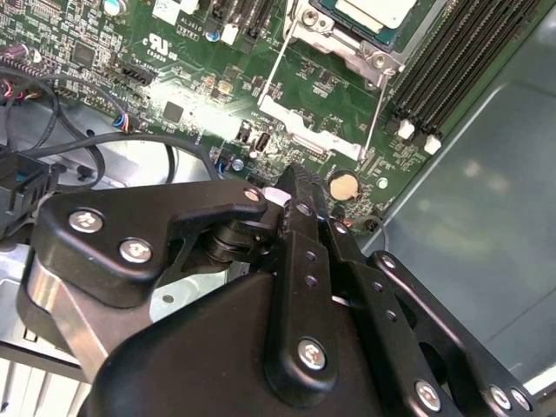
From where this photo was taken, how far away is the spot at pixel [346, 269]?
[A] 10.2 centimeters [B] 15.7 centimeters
[A]
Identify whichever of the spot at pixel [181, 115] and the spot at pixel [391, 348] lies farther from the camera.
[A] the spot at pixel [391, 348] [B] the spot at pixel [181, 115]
[B]
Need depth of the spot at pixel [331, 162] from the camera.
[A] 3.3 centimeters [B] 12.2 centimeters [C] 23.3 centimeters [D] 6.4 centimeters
[C]
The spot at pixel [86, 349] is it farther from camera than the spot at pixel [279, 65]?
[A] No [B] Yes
[A]
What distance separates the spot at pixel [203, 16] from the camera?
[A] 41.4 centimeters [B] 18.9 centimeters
[B]
